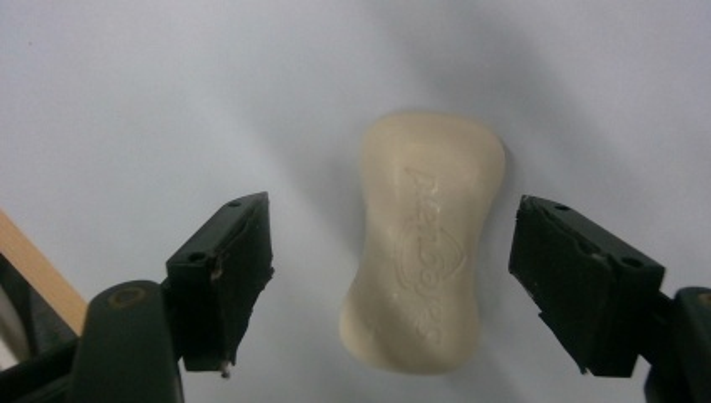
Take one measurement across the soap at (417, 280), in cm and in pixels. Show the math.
Actual size ≈ 9.0 cm
Endpoints: (406, 371), (438, 113)
Apparent size = √((438 - 406)² + (371 - 113)²) = 260 px
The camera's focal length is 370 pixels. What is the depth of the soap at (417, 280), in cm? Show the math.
Depth = focal length × actual size / apparent size = 370 × 9.0 / 260 = 12.8 cm
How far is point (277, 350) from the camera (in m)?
0.16
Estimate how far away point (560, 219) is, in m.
0.09
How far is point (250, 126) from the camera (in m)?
0.15
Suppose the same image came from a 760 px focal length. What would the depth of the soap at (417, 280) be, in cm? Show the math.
Depth = focal length × actual size / apparent size = 760 × 9.0 / 260 = 26.3 cm
